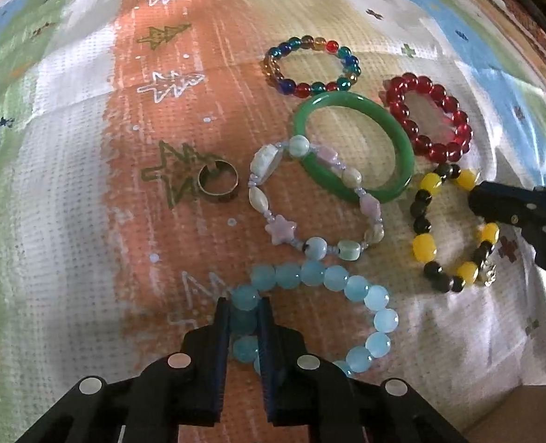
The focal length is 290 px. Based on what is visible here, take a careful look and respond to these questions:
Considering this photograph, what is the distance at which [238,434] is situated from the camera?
9.5 centimetres

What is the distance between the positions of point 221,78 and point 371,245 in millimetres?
130

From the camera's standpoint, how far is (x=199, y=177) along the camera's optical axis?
13.3cm

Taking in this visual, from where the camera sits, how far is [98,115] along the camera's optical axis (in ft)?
0.461

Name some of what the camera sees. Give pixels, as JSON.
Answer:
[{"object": "light blue bead bracelet", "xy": [358, 290]}, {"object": "small metal ring", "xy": [218, 182]}, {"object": "brown floor", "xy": [517, 425]}, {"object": "multicolour bead bracelet", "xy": [310, 64]}, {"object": "pastel charm bracelet", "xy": [279, 230]}, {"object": "green bangle", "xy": [386, 127]}]

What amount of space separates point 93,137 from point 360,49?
194mm

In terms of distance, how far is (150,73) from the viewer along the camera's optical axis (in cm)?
15.7

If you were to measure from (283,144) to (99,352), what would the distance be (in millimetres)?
126

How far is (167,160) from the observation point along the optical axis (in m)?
0.135

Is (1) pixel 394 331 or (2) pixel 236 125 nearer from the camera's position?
(1) pixel 394 331

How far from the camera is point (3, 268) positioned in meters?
0.101

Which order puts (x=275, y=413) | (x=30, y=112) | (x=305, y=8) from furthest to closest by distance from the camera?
(x=305, y=8) > (x=30, y=112) > (x=275, y=413)

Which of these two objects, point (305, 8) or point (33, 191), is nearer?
point (33, 191)

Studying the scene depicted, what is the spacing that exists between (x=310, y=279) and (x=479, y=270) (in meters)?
0.104

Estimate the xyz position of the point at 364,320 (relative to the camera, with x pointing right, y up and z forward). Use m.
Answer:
(0.042, -0.044, 0.120)

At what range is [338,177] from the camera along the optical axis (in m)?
0.134

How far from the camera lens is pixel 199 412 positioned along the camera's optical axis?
59mm

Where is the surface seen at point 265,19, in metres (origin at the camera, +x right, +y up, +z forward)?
(-0.001, 0.162, 0.187)
